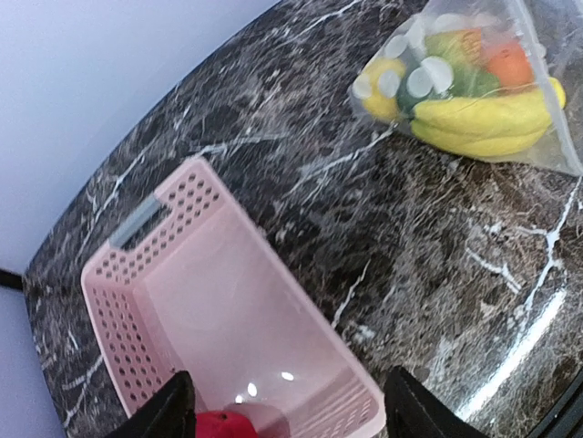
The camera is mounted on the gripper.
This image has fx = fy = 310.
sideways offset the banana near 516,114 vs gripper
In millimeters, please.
right 183 mm

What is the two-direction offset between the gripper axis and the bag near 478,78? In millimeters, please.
right 160 mm and up 111 mm

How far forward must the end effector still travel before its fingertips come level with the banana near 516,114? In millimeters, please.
147 mm

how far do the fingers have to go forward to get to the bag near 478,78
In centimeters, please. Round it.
18 cm

